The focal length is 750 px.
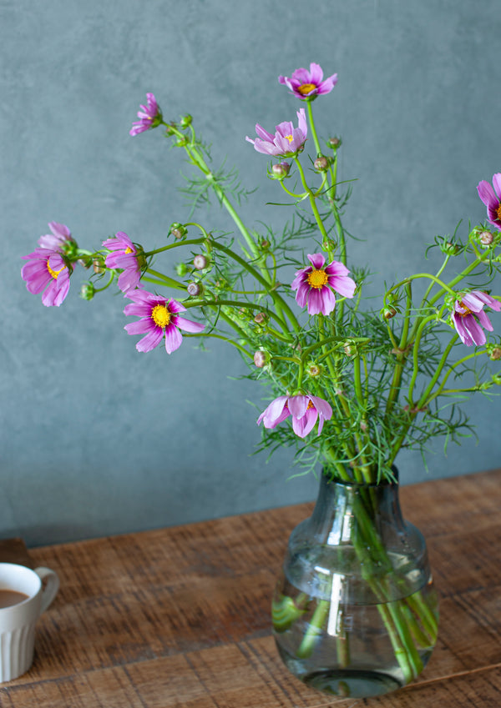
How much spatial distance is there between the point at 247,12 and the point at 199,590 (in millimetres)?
819

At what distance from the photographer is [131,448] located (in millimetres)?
1186

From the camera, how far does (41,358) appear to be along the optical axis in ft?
3.58

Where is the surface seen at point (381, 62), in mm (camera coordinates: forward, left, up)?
(1168, -205, 458)

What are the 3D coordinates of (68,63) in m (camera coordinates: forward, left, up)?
(1.00, 0.24, 0.39)

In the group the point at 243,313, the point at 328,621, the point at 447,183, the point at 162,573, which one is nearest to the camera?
the point at 243,313

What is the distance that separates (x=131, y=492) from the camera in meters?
1.21

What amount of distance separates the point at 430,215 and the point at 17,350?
71 cm

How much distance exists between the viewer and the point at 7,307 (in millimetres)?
1055

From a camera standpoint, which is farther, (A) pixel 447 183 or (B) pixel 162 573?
(A) pixel 447 183

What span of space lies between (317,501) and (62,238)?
0.39 m

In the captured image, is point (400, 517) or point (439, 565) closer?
point (400, 517)

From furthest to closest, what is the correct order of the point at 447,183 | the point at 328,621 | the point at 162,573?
the point at 447,183 → the point at 162,573 → the point at 328,621

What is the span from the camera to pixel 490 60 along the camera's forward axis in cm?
124

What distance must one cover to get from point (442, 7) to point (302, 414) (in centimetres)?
91

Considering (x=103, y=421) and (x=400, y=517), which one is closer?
(x=400, y=517)

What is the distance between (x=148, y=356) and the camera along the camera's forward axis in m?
1.15

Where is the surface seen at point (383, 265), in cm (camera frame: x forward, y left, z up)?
(127, -23, 15)

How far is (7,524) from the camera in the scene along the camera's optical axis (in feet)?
3.74

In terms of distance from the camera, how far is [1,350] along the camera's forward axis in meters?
1.07

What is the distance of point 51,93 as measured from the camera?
100 centimetres

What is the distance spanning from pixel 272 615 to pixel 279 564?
0.25 metres

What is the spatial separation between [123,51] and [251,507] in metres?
0.76
